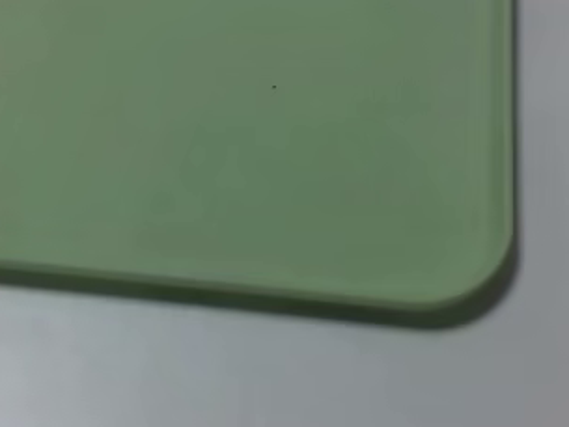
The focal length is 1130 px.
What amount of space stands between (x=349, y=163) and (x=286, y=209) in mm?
30

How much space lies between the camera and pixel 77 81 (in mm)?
416

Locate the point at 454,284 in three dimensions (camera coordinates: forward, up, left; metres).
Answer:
(0.382, -0.023, -0.056)

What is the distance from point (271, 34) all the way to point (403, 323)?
0.125m

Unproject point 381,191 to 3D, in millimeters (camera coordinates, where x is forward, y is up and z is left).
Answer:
(398, 8, -34)

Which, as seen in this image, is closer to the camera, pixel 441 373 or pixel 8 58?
pixel 441 373

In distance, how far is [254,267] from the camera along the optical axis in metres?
0.382

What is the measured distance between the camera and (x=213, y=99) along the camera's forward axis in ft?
1.358

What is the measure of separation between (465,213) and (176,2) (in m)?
0.138

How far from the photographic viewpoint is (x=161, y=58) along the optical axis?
42.2 centimetres

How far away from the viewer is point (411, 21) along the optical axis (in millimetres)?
435

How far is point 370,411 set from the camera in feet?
1.188

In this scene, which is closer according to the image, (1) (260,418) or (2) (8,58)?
(1) (260,418)

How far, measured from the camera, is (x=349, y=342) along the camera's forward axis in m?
0.373

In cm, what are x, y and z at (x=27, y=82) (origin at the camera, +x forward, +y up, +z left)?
(41.4, 4.8, 9.5)

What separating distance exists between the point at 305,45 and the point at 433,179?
0.240 feet

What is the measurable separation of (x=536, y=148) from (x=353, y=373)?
0.110 metres

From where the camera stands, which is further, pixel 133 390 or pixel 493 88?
pixel 493 88

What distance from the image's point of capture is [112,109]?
41.0 cm

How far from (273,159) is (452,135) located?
6.5 centimetres

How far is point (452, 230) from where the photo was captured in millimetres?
392
